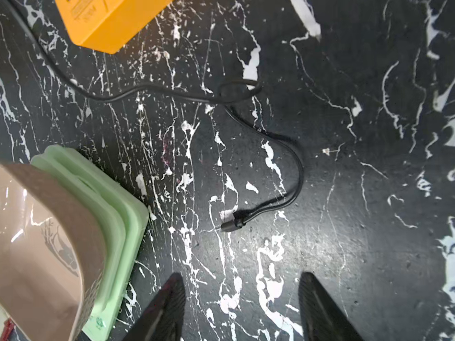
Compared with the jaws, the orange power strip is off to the left.
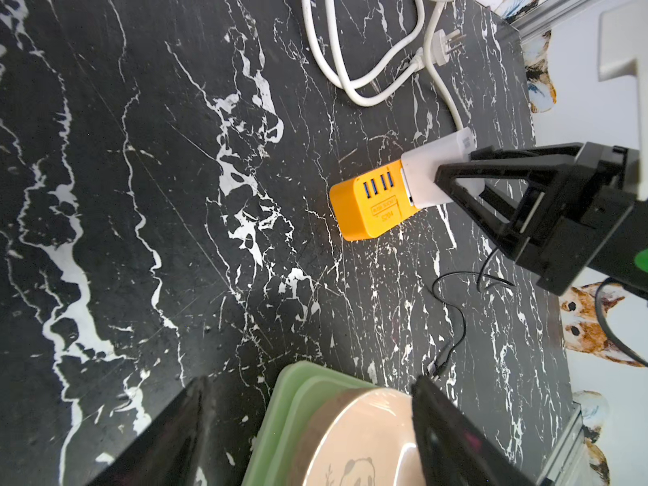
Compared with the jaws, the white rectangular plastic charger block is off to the right.
